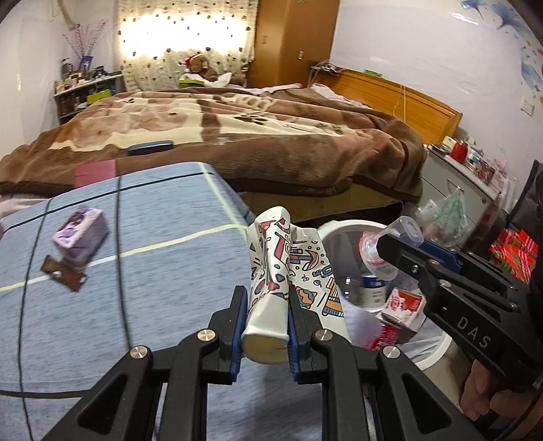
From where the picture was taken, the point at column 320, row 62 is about 168 centimeters away.
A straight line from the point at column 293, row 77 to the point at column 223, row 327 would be 219 centimeters long.
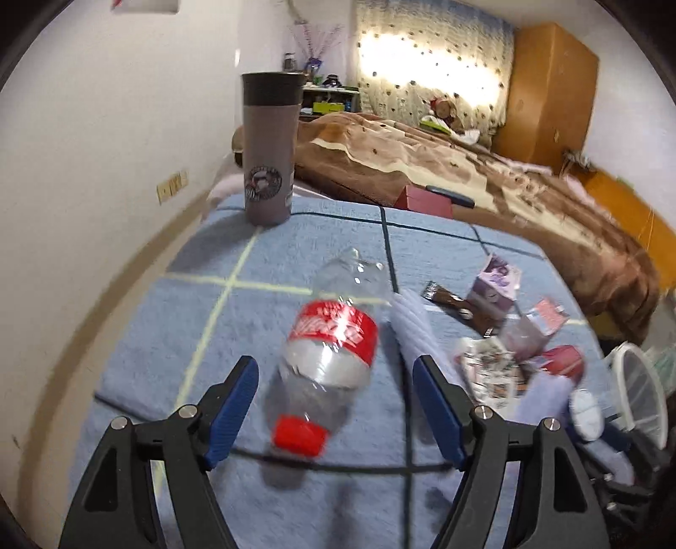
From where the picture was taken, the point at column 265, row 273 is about 26 centimeters away.
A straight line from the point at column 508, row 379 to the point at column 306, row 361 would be 16 centimeters long.
